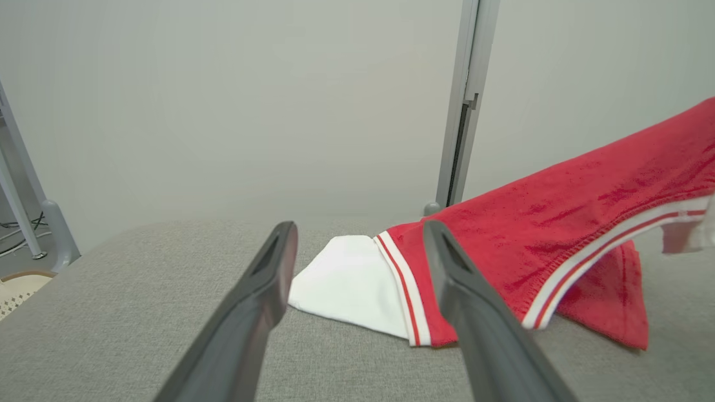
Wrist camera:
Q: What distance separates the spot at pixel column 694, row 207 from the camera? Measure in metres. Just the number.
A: 0.201
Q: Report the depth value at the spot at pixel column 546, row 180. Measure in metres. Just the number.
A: 0.255
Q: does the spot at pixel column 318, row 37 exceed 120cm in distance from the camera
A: Nope
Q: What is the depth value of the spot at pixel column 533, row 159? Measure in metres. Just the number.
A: 0.730
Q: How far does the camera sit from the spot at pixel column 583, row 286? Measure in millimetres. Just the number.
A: 283
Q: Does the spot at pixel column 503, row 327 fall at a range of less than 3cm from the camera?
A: Nope
